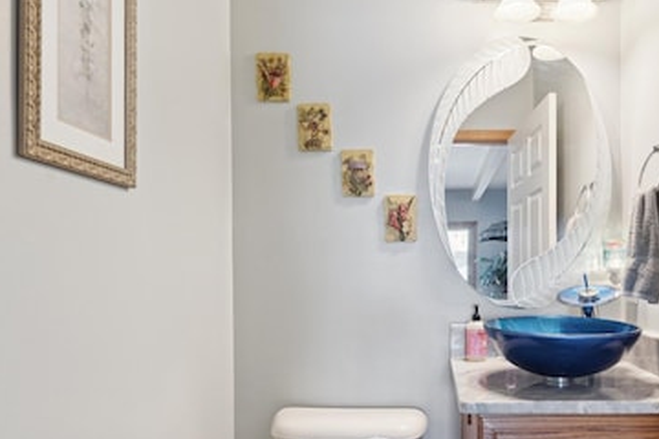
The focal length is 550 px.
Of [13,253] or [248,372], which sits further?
[248,372]

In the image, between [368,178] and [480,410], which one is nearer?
[480,410]

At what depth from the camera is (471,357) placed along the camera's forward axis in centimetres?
171

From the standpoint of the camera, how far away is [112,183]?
1.18m

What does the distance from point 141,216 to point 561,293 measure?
1287mm

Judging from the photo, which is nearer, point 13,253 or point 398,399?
point 13,253

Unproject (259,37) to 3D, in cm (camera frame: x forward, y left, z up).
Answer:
(198, 22, 60)

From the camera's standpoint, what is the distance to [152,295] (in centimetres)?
134

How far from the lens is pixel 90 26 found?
113 centimetres

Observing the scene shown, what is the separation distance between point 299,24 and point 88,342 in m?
1.29

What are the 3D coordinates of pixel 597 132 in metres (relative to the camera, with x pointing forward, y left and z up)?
(1.79, -0.92, 0.30)

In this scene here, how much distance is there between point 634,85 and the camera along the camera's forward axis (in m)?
1.69

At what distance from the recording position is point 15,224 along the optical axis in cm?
92

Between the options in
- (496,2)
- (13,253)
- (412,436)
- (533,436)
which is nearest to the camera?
(13,253)

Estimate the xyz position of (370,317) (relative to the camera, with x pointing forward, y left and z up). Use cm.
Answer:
(185, -15, -33)

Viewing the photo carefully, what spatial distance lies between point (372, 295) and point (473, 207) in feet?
1.49

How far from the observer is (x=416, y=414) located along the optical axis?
1.66 metres

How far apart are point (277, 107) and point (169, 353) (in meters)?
0.91

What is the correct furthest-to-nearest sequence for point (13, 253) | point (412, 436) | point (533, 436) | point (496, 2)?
point (496, 2)
point (412, 436)
point (533, 436)
point (13, 253)

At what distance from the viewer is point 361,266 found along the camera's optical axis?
6.14 feet

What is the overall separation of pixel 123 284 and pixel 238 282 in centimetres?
74

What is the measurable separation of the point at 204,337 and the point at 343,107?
86cm

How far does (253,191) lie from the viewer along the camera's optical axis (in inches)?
76.5
